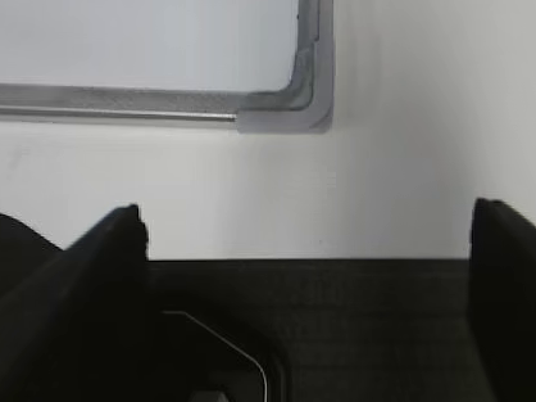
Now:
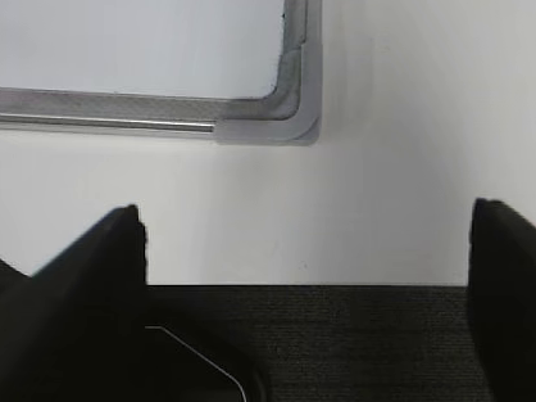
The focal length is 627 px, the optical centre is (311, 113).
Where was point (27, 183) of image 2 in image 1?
[68, 170]
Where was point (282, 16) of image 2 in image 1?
[297, 17]
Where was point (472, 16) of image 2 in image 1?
[471, 14]
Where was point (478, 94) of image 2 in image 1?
[477, 85]
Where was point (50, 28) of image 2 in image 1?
[87, 31]
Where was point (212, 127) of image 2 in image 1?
[233, 118]
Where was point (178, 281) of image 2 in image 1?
[204, 257]
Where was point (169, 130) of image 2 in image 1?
[195, 121]
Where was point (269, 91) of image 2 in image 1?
[285, 85]
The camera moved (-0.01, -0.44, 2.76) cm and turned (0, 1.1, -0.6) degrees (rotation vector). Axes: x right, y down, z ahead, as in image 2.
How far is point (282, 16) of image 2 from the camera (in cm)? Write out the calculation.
In image 1: (297, 17)
Lens distortion: small
With the camera's turn undone = (297, 17) rotated by (0, -1.1, 0.6) degrees = (286, 17)
Disparity in x = 286 - 282 = 4 px, too small to triangulate
Depth by eye ≈ 29.0 cm
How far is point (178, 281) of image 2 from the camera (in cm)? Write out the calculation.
In image 1: (204, 257)
Lens distortion: small
With the camera's turn undone = (204, 257) rotated by (0, -1.1, 0.6) degrees = (190, 256)
Disparity in y = 256 - 281 = -25 px
Pixels from centre = 256 - 113 = 143 px
Depth = (focal length · move down - pixels from centre · move ahead) / disparity = (627 · (-0.44) - 143 · 2.76) / (-25) = (-275.88 - 394.68) / (-25) = -670.56 / (-25) = 26.8 cm
